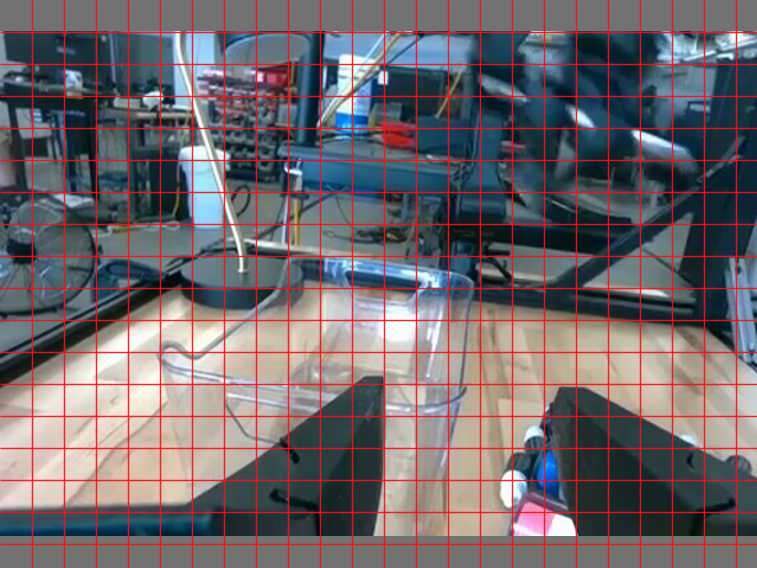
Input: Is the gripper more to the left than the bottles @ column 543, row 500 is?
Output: yes
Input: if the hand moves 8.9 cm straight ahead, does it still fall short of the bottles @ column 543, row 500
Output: yes
